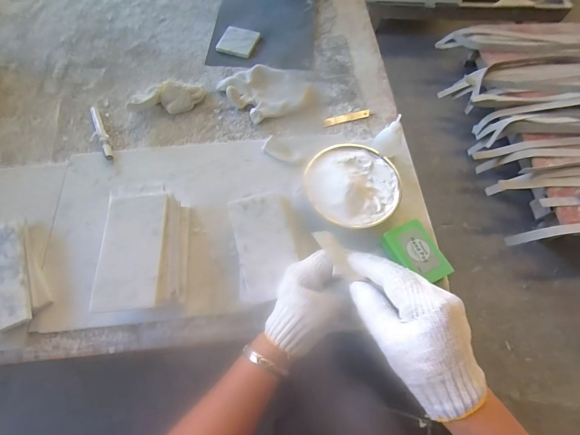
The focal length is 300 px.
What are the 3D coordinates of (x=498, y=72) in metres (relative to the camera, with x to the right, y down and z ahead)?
(1.062, -0.738, 1.541)

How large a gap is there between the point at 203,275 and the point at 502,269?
4.836ft

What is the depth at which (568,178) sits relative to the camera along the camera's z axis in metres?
1.330

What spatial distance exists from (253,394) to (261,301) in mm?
113

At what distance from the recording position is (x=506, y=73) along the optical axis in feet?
5.112

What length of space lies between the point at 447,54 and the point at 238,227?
196.1 cm

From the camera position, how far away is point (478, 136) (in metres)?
1.483

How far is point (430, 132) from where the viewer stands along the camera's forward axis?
162.4 centimetres

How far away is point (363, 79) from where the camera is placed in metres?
0.635

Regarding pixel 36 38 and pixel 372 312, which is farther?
pixel 36 38

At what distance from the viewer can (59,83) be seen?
615mm

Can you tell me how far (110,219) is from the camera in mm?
396

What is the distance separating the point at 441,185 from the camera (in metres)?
1.533

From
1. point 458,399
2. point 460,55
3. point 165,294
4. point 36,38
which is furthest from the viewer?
point 460,55

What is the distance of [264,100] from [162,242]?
0.349m

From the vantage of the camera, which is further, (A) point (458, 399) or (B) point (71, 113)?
(B) point (71, 113)

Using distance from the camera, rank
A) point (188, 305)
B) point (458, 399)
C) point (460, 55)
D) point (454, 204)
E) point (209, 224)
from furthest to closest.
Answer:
point (460, 55) > point (454, 204) > point (209, 224) > point (188, 305) > point (458, 399)

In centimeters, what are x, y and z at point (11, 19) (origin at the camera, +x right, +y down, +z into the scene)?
(-64.0, -45.5, 69.4)

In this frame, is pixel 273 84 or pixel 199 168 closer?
pixel 199 168

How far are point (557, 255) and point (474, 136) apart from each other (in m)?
0.653

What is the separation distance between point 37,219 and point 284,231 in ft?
1.288

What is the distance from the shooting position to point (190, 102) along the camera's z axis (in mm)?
579

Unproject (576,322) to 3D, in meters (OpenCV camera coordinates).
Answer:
(1.260, 0.460, 1.328)
